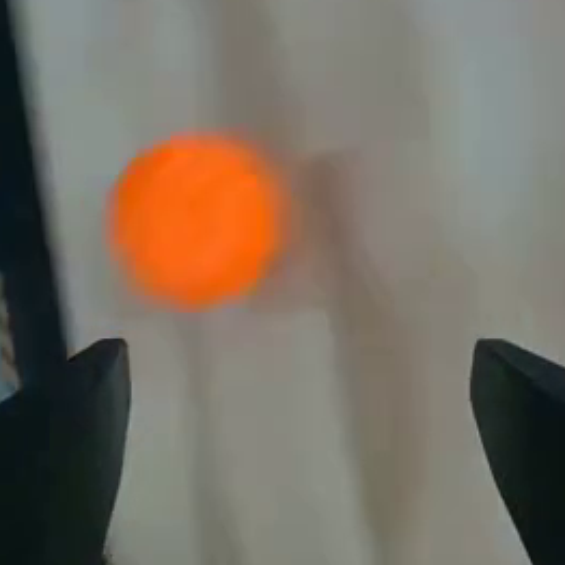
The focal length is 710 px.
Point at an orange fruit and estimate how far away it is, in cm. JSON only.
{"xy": [197, 212], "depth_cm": 19.4}
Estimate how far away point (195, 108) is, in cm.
23.0
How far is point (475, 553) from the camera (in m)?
0.203
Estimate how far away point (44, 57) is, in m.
0.250
